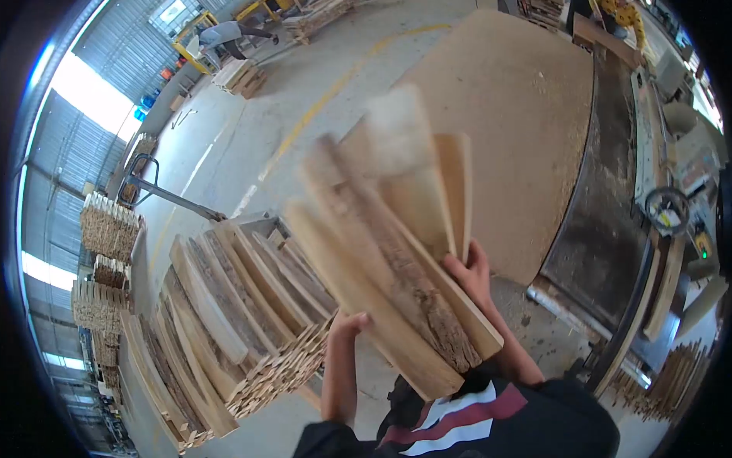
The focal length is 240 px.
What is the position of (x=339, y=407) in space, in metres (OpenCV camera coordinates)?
(-0.058, 0.369, 0.388)

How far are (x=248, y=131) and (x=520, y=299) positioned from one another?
300.2 cm

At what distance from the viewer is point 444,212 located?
0.384 meters

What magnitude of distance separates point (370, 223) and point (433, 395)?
1.031ft

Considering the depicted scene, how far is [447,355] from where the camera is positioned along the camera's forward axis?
318mm

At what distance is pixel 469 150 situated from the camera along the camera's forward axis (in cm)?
38.1

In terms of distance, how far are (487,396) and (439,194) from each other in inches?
13.83

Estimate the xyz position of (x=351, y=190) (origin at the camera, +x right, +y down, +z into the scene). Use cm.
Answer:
(-2.4, -6.4, 39.2)

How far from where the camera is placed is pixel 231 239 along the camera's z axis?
2.320 feet

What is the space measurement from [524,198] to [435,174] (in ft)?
1.334

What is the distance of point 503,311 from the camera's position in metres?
1.194

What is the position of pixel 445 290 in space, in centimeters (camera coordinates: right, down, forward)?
(11.8, 9.3, 33.3)

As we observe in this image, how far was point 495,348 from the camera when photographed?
29.4 centimetres

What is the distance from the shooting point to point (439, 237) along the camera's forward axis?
1.263 ft

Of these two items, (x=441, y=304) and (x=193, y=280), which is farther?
(x=193, y=280)

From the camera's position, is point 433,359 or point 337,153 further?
point 337,153

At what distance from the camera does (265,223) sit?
62.12 inches

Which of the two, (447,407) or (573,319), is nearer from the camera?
(447,407)

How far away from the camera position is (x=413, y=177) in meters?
0.405

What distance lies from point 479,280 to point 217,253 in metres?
0.709

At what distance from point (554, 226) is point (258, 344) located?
868 millimetres
